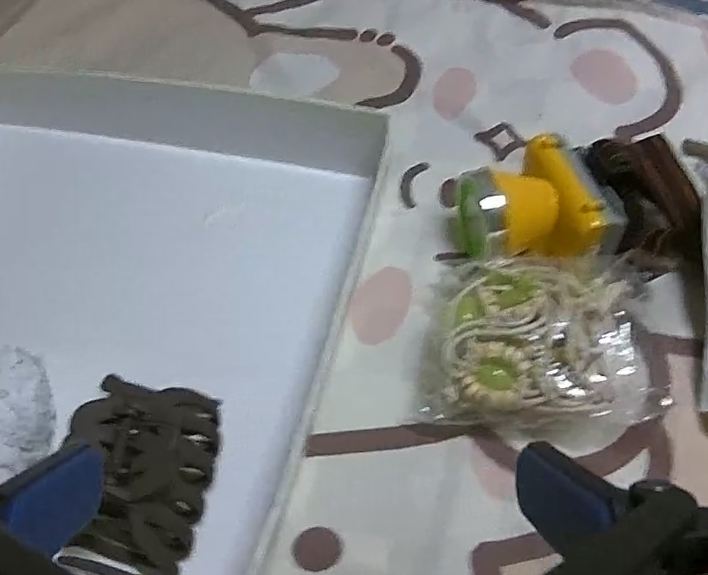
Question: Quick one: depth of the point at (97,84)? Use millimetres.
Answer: 373 millimetres

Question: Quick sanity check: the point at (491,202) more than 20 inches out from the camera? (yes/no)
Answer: no

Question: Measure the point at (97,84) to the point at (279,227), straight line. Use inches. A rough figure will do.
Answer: 6 inches

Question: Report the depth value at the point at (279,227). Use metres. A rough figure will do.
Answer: 0.36 metres

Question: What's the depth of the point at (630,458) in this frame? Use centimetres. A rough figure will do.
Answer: 26 centimetres

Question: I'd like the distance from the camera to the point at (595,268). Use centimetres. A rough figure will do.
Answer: 28 centimetres

